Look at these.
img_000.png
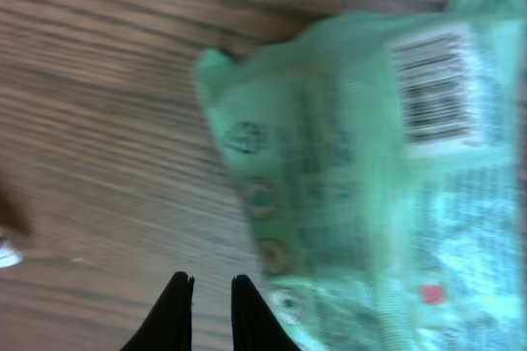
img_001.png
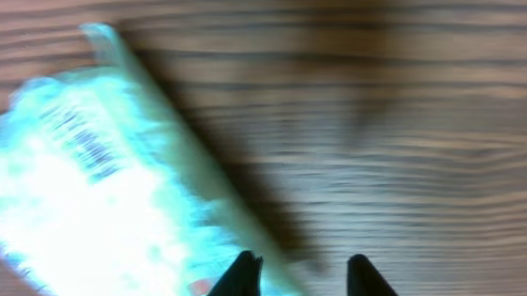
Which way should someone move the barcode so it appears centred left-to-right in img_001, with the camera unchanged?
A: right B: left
A: right
